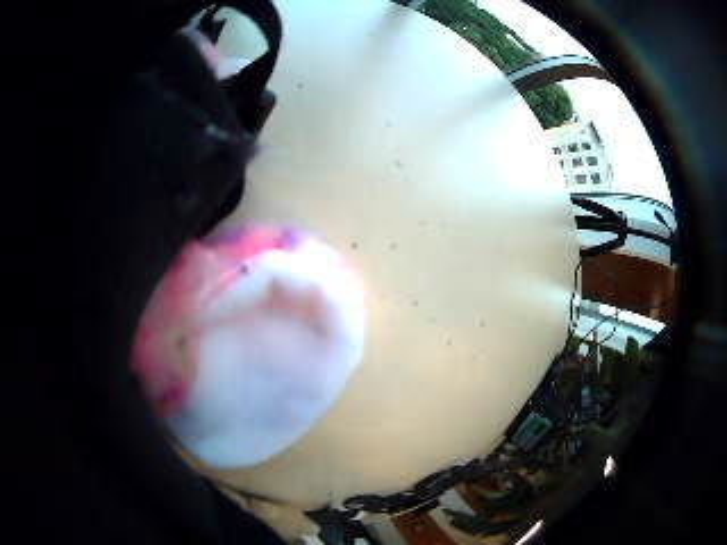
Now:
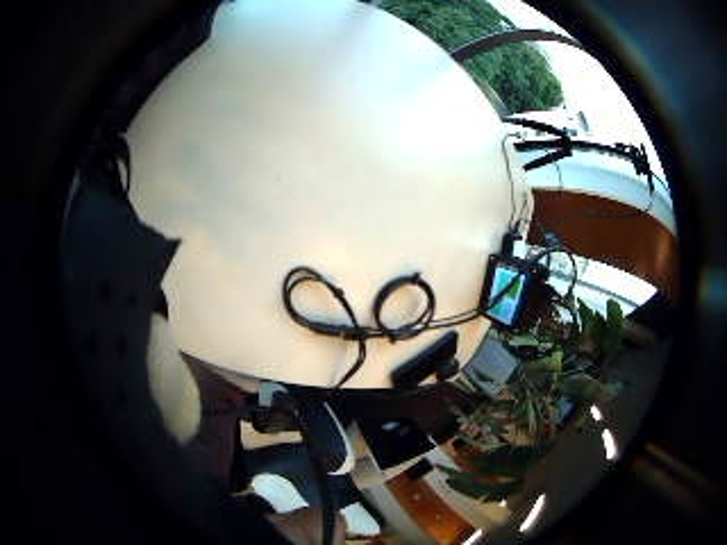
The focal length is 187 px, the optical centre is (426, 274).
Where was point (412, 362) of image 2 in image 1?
[425, 483]
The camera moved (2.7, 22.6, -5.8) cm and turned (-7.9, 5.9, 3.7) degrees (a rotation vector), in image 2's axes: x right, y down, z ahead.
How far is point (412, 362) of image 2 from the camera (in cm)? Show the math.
Match in image 1: (425, 483)
Lens distortion: too large to triangulate
Depth by eye ~ 32.8 cm
